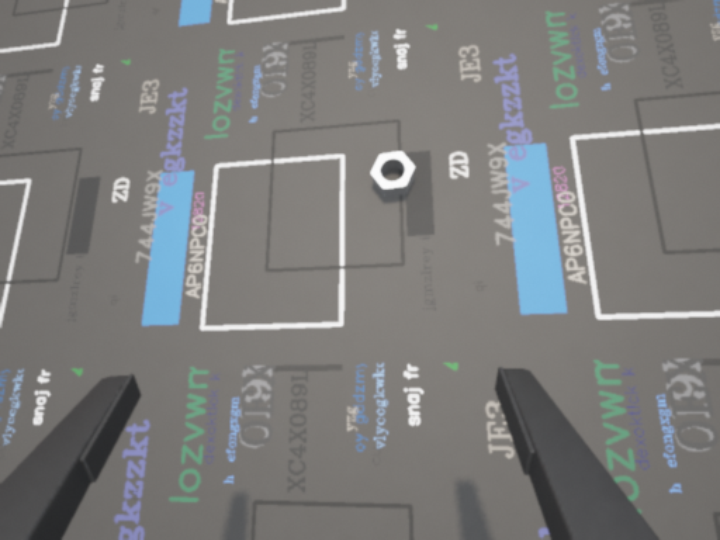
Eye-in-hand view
**What's the camera's distance to the point at (509,222) in inches?**
7.5

**Compute the depth of the point at (640,265) in camera coordinates. (Unit: inches)**
7.0

**Tell me how far it is between the point at (490,439) and the nut at pixel (393,163). (Unit: inches)**
4.6

**what is distance between the point at (293,473) and the point at (640,265)
(Unit: inches)**
6.1

**How far would I have to move to get from the point at (231,243) to the point at (509,222) in a straight line in inches?**
4.7

**Along the viewing direction, how far away is the nut at pixel (393,163) in inches?**
7.9

